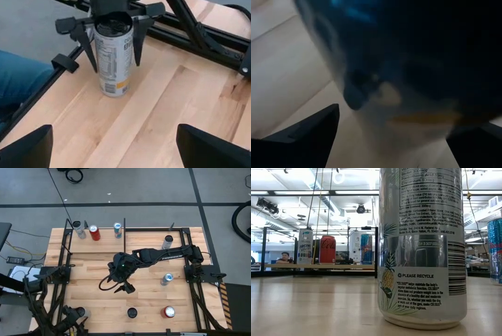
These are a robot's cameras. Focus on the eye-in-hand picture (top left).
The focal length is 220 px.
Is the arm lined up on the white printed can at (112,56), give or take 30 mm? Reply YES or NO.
YES.
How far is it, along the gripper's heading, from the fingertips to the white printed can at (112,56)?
249 mm.
